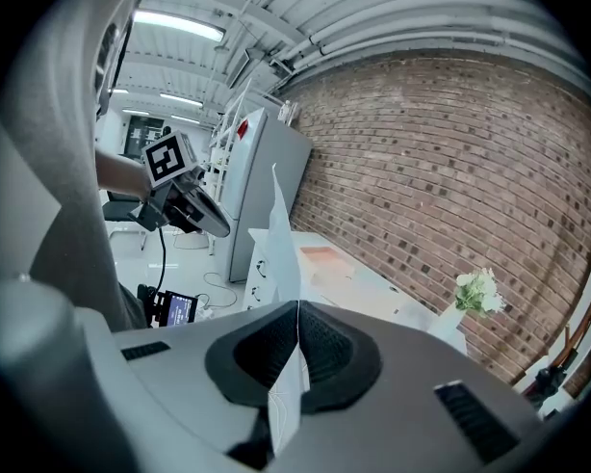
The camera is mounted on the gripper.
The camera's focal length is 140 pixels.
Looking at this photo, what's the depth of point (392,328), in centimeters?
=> Approx. 6.3 centimeters.
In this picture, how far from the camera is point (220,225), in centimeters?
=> Approx. 24.5 centimeters.
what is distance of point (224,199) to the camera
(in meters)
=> Approx. 1.281 meters.
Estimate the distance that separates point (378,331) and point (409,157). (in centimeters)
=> Approx. 103.2 centimeters.
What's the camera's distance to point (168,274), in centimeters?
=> Approx. 114.7 centimeters.
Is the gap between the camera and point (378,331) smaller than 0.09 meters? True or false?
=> True.
